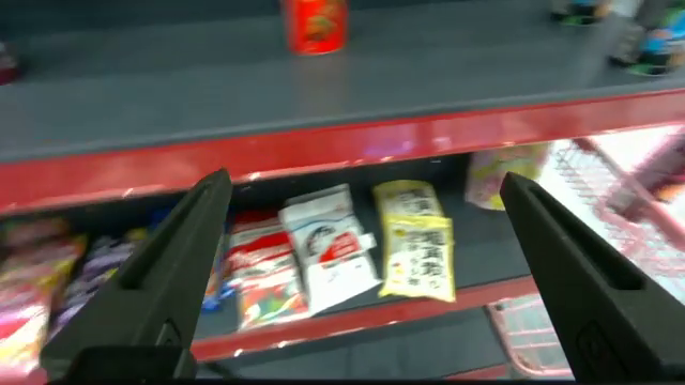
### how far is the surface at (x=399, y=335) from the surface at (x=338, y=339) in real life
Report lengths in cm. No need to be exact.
about 17 centimetres

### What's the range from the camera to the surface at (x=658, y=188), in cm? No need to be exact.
about 60 centimetres

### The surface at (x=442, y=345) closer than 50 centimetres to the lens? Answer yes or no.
no

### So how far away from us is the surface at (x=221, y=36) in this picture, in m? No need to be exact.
about 0.47 metres

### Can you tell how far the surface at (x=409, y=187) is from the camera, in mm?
about 811 millimetres

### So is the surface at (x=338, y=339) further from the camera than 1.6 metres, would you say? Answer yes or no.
no

